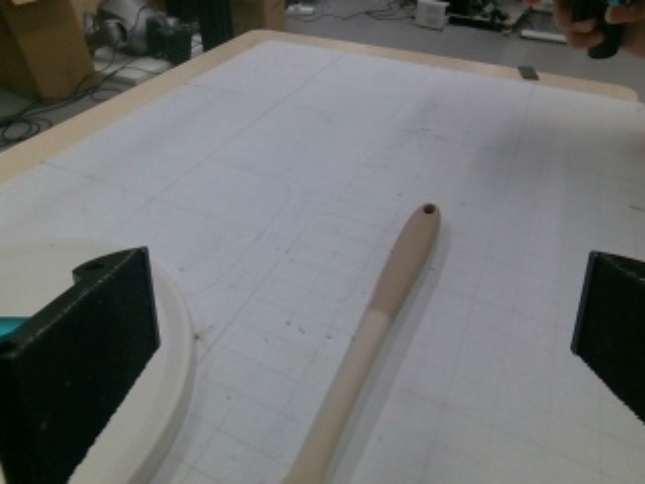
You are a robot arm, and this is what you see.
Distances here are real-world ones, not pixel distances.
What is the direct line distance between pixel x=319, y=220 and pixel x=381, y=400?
Around 14.9 centimeters.
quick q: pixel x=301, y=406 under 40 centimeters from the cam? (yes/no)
Yes.
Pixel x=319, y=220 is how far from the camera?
Around 33.1 centimeters.
